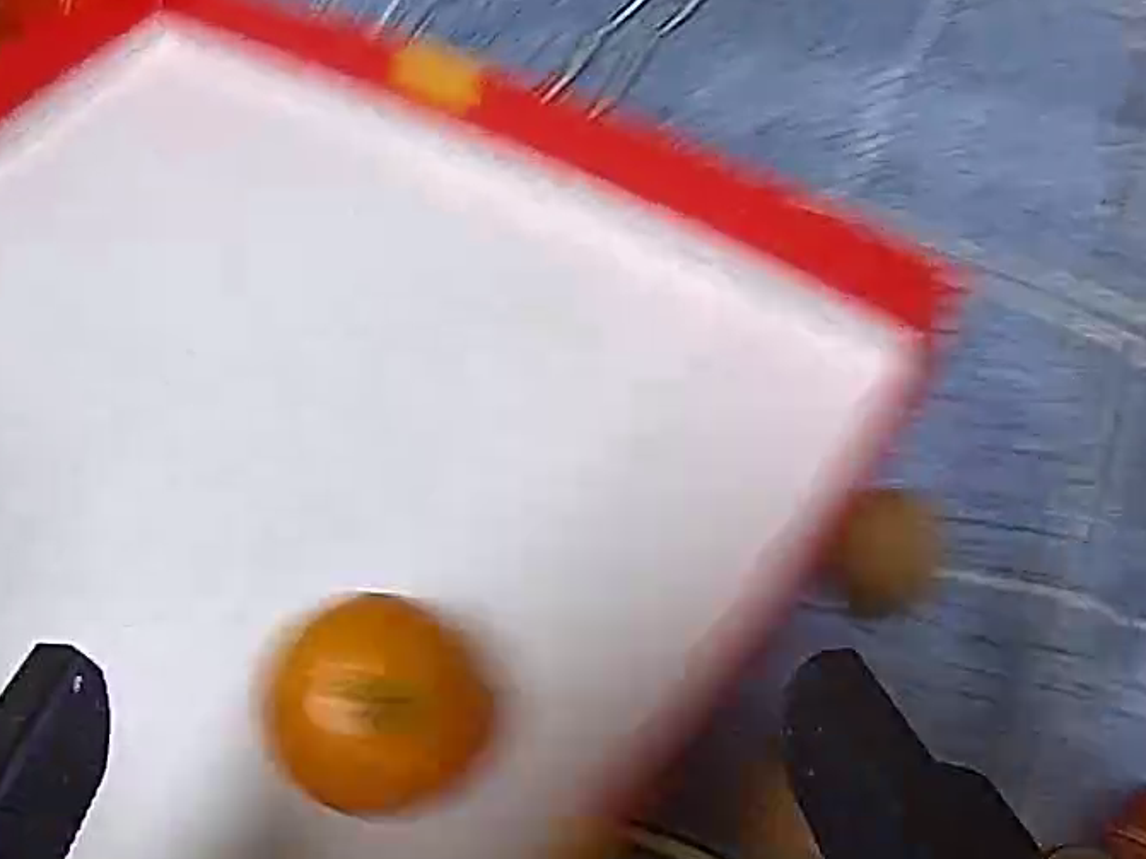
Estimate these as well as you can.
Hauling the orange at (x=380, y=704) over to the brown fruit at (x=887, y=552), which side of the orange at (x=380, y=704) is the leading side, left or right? Right
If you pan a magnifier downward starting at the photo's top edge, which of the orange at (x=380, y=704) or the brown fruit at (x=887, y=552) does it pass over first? The brown fruit
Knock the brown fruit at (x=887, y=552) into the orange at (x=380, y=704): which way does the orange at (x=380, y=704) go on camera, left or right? Left
